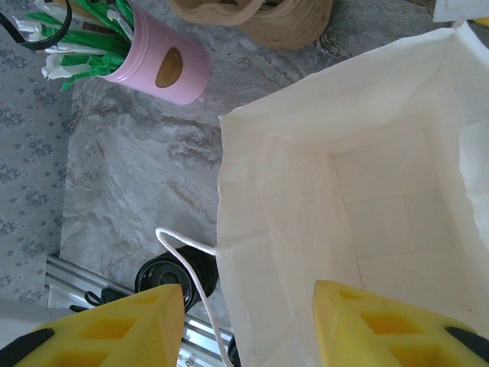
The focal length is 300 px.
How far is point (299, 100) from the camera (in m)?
0.165
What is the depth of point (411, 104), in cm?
21.8
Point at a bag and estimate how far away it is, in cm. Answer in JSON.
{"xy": [354, 175], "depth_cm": 38.3}
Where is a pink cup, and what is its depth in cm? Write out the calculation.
Position in the image: (165, 65)
Edge pixels: (148, 93), (173, 30)
Span in the image = sqrt((173 - 148)^2 + (93 - 30)^2) = 68 px
Real span ≈ 9.4 cm
Depth = focal length * real span / span in the image = 300 * 9.4 / 68 = 41.5 cm
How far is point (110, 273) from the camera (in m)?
0.604
